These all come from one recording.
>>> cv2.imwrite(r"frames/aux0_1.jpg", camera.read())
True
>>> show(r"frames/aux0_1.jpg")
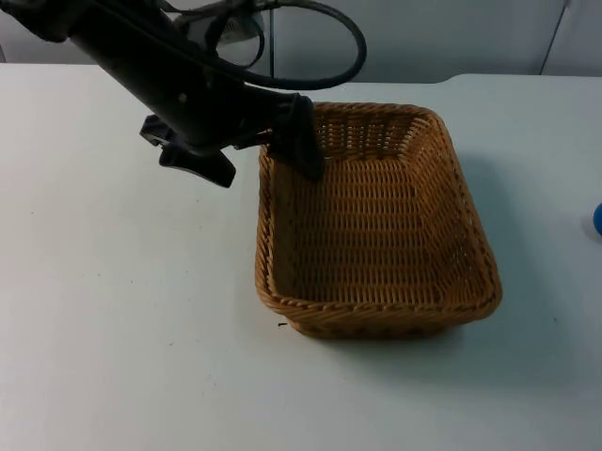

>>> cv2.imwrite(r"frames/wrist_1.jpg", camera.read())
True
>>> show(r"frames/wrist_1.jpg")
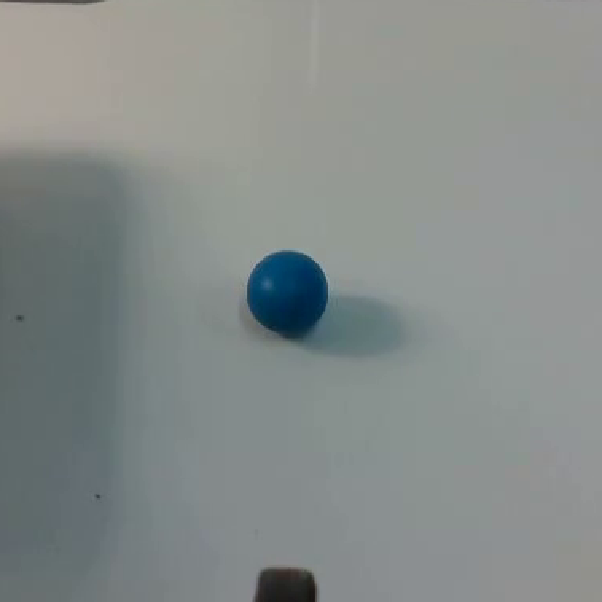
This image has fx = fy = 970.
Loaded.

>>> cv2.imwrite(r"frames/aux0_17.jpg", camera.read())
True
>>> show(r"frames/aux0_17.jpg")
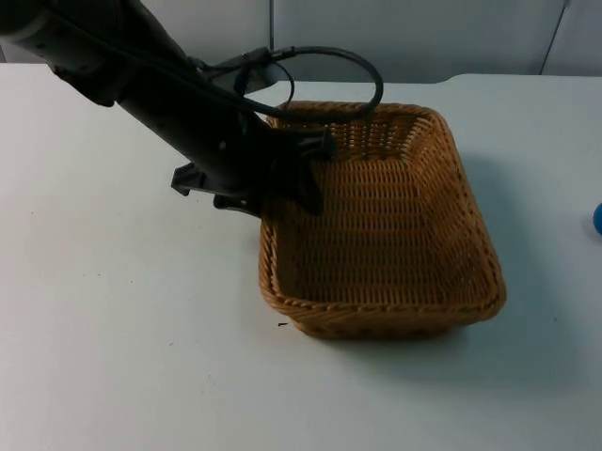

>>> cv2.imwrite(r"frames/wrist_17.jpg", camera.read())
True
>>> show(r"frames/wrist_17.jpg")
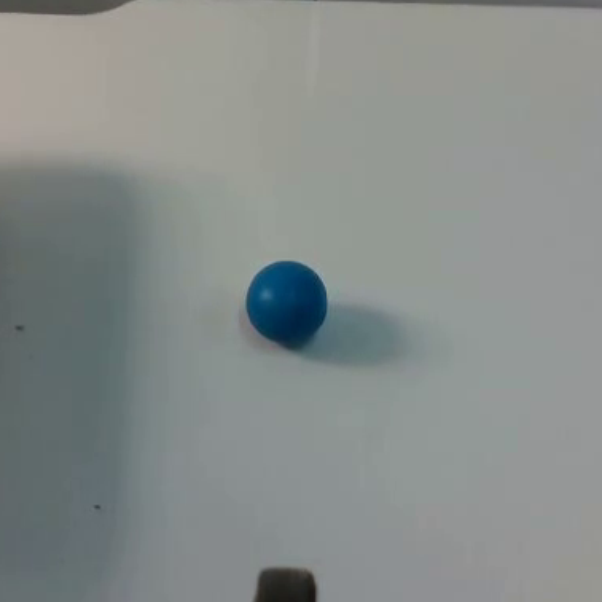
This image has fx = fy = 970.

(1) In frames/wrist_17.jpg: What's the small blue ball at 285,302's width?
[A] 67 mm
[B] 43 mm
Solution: B
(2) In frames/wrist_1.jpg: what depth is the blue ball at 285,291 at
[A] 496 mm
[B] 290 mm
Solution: A
